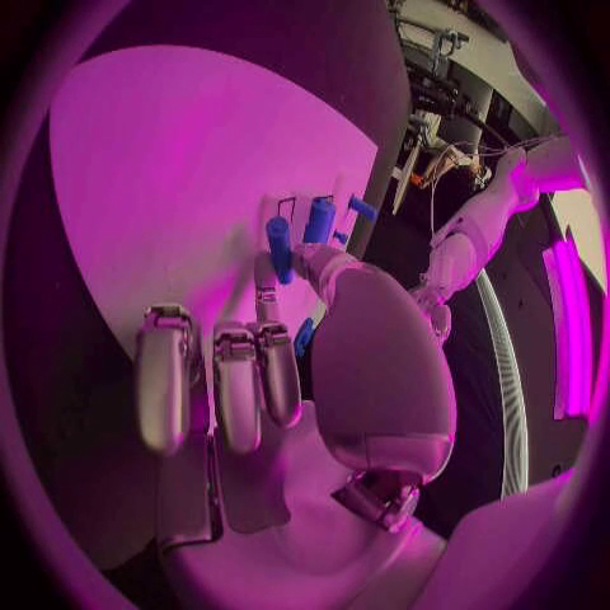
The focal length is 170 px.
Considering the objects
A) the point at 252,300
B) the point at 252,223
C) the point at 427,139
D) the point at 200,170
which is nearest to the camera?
the point at 200,170

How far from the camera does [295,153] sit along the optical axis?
0.114 m

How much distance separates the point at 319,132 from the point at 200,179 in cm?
11.2

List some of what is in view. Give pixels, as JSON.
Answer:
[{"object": "small blue peg", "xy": [281, 248]}]

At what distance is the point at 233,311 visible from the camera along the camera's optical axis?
14.0cm

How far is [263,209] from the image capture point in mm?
117

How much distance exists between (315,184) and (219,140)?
0.364 feet

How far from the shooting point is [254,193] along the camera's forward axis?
0.103 meters

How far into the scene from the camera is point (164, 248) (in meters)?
0.069

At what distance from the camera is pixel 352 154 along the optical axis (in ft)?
0.625

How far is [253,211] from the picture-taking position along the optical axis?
0.110 meters

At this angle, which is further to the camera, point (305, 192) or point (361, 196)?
point (361, 196)

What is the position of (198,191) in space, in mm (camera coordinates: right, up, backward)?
(-52, 46, -72)

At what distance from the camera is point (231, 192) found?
0.089 m

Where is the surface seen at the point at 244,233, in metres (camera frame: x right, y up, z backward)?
(-0.040, 0.040, -0.113)

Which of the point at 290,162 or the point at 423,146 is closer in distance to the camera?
the point at 290,162

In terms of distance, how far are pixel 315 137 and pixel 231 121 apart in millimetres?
85

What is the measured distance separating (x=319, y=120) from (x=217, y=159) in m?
0.098
